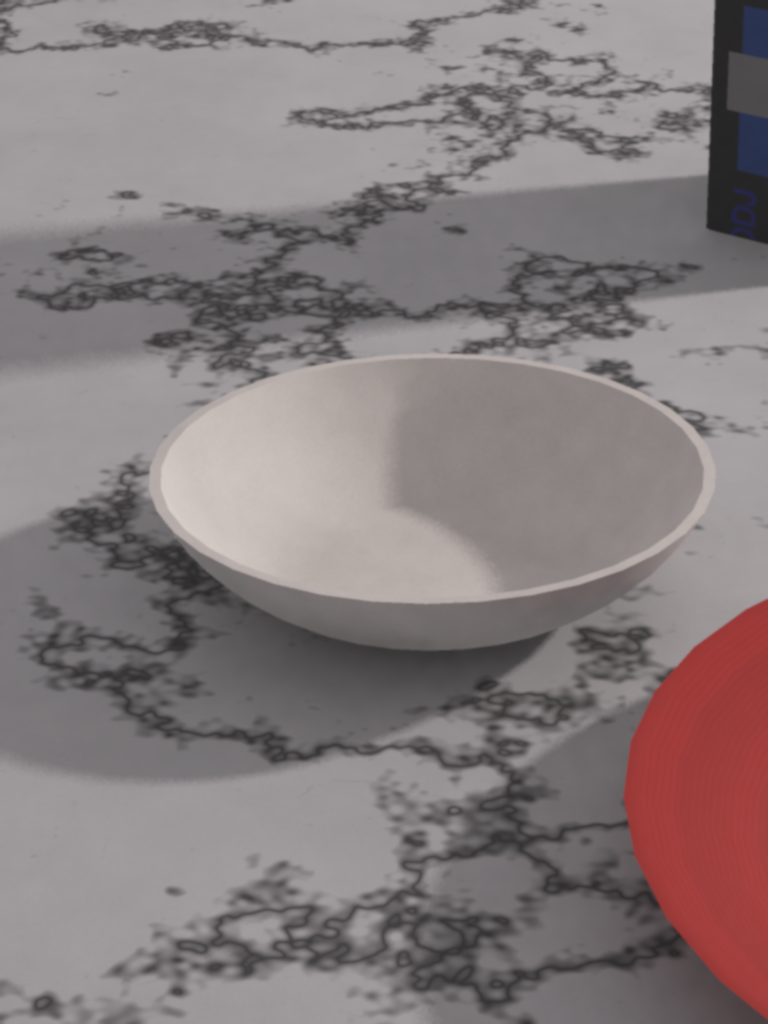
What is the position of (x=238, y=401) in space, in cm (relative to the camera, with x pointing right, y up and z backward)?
(-3.9, 3.0, -78.7)

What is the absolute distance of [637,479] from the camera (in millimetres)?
772

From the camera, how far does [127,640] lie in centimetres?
73.6

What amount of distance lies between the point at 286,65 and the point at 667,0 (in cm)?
17.5

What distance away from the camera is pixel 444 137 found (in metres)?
1.068

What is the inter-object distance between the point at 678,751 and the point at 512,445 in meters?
0.173

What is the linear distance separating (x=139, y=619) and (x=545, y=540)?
111mm

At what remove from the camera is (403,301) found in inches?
36.63

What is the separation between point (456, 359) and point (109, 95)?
0.354 m

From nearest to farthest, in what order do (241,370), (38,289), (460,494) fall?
(460,494), (241,370), (38,289)

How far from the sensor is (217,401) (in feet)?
2.571

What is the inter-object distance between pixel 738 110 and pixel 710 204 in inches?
1.42

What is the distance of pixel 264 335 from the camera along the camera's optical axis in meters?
0.908

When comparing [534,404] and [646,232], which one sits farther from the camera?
[646,232]

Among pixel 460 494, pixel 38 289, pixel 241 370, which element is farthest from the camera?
pixel 38 289

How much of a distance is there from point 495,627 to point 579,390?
120 mm

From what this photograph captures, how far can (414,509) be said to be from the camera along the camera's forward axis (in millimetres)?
790

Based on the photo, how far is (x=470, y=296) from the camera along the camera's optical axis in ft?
3.062

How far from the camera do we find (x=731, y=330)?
35.66 inches

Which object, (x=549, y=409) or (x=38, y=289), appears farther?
(x=38, y=289)

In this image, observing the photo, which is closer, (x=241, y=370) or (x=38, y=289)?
(x=241, y=370)

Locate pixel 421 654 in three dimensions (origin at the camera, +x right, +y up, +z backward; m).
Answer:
(0.009, -0.036, -0.727)

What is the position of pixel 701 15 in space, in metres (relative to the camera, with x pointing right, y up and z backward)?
(0.130, 0.204, -1.196)
